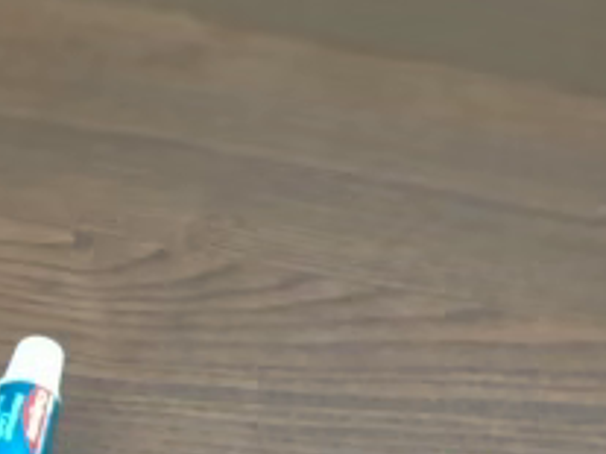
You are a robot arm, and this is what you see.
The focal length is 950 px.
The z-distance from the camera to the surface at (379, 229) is 45.1 cm.
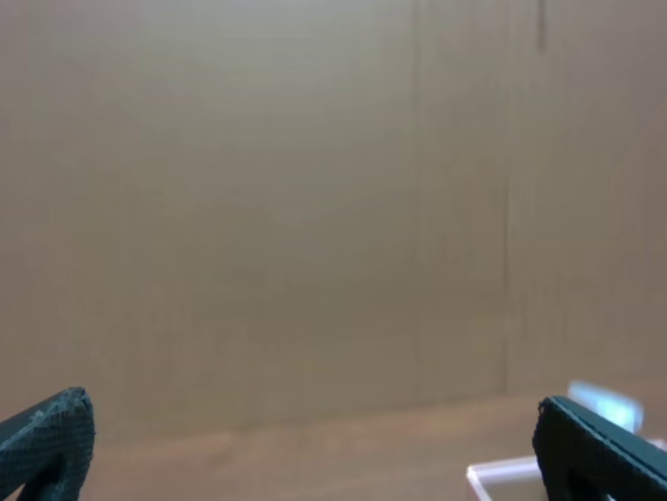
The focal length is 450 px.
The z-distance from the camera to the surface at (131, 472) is 58.3 cm.
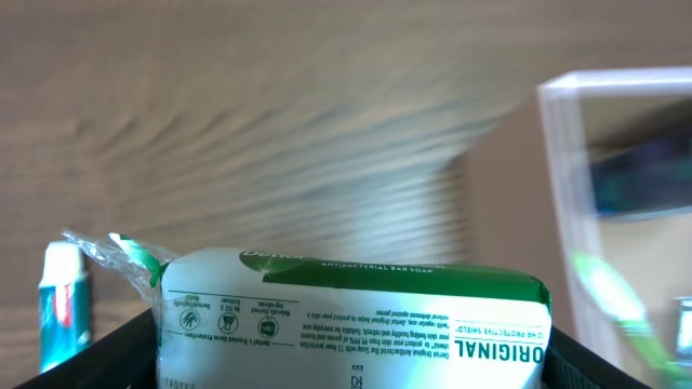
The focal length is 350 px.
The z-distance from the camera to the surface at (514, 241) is 17.8 cm.
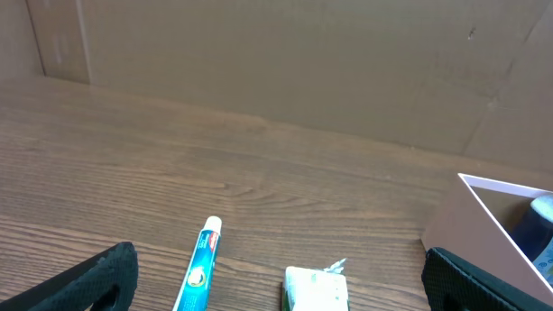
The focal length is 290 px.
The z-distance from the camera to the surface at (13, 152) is 38.7 cm.
